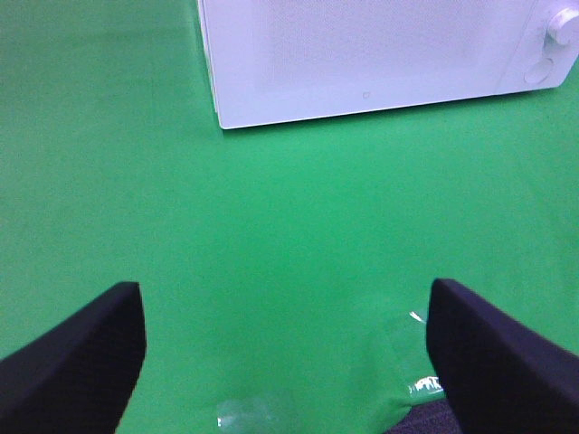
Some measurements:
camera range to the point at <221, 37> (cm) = 41.2
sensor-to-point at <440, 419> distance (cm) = 32.4
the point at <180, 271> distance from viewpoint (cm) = 41.0
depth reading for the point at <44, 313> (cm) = 39.0
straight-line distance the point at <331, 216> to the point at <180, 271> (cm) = 15.4
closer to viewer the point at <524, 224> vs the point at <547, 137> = point at <524, 224>
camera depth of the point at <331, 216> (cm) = 44.2
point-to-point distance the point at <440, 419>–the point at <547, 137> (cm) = 33.5
